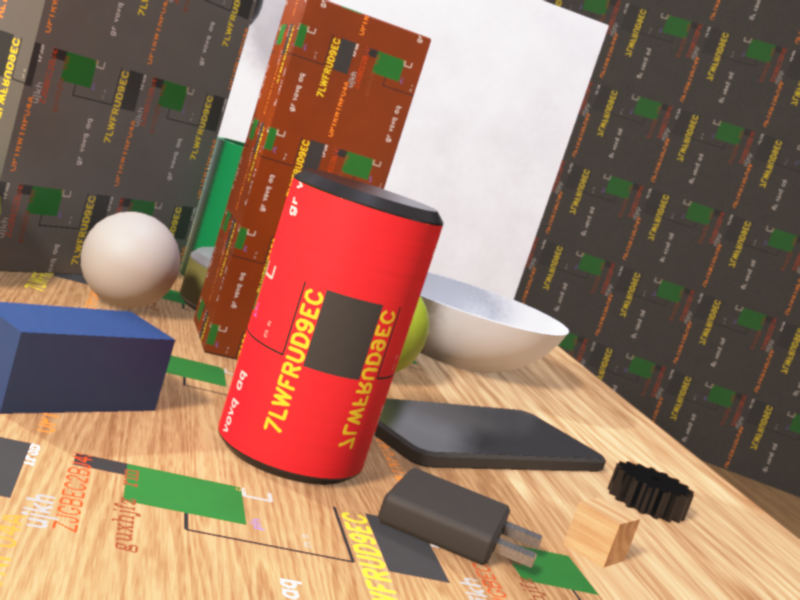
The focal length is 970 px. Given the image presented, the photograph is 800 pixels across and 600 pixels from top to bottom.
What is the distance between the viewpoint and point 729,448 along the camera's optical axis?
3.54 m

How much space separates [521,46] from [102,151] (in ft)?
1.96

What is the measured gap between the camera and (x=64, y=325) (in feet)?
1.28

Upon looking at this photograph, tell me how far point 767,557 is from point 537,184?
2.174 ft

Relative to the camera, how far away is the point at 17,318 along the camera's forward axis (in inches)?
14.97

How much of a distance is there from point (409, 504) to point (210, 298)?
0.23m

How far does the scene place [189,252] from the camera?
71.3cm

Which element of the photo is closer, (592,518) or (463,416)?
(592,518)

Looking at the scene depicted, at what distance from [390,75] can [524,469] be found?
22.4 cm

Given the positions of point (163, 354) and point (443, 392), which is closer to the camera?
point (163, 354)

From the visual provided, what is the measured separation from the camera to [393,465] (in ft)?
1.50

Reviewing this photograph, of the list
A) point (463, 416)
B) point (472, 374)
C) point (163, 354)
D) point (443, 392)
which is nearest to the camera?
point (163, 354)

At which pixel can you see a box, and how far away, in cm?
(300, 123), 52.1 cm

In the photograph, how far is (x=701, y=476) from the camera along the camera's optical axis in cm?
62.6

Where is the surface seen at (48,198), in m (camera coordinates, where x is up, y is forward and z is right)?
(0.060, 0.578, -0.209)

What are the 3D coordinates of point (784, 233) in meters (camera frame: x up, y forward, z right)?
(0.235, 3.425, 1.358)

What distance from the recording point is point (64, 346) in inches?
15.03

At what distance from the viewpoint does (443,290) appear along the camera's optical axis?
803 mm

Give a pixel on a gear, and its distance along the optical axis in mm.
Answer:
(650, 492), 505 mm
